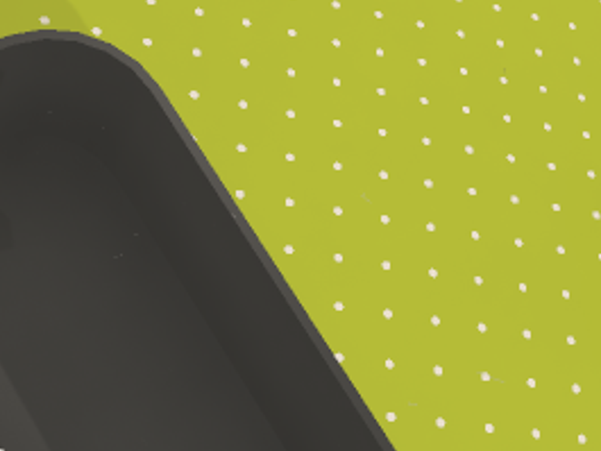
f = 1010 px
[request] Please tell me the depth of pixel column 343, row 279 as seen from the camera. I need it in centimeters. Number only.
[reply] 34
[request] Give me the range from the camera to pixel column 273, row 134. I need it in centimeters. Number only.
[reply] 36
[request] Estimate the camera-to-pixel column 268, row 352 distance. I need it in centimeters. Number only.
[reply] 29
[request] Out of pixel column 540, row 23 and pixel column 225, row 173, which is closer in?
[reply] pixel column 225, row 173
